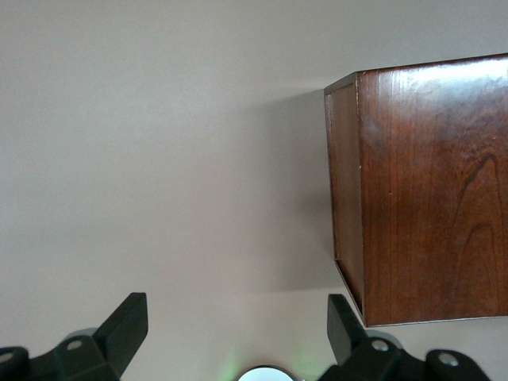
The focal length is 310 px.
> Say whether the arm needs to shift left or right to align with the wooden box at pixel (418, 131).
right
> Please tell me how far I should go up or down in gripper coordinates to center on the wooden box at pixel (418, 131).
up: 119 mm
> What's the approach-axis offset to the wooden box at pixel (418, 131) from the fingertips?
218 mm
